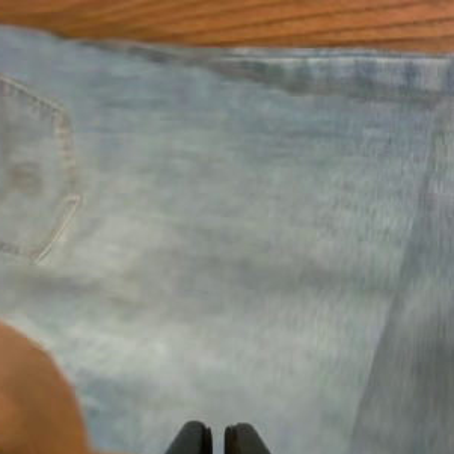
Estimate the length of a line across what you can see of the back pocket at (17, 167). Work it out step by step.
Real span ≈ 12.1 cm
Opposite edges: (7, 252), (28, 89)
Span in the image = √((28 − 7)² + (252 − 89)²) = 164 px
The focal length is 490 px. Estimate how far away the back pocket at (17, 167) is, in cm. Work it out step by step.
Depth = focal length × real span ÷ span in the image = 490 × 12.1 ÷ 164 = 36.2 cm
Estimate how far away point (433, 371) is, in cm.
20.3
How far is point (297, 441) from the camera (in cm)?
25.0
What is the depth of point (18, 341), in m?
0.420
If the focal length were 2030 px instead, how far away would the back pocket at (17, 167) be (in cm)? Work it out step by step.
Depth = focal length × real span ÷ span in the image = 2030 × 12.1 ÷ 164 = 149.8 cm
